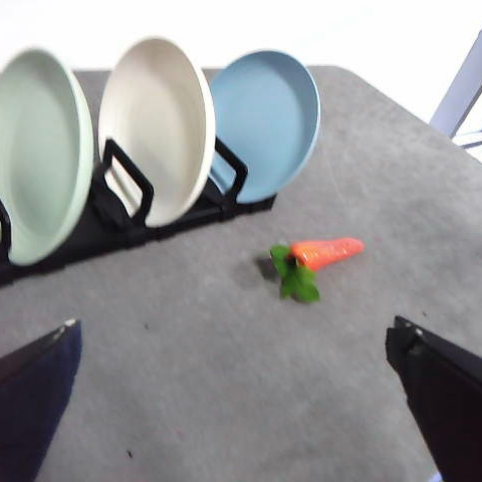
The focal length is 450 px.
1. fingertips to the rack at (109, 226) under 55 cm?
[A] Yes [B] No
[A] Yes
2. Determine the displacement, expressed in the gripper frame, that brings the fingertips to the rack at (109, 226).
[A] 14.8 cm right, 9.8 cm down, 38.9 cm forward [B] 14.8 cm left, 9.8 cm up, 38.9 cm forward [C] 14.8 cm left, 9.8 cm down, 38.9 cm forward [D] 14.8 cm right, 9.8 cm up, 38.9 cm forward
[C] 14.8 cm left, 9.8 cm down, 38.9 cm forward
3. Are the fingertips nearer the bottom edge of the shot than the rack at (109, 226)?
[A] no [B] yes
[B] yes
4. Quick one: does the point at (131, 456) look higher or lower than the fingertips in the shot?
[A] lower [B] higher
[A] lower
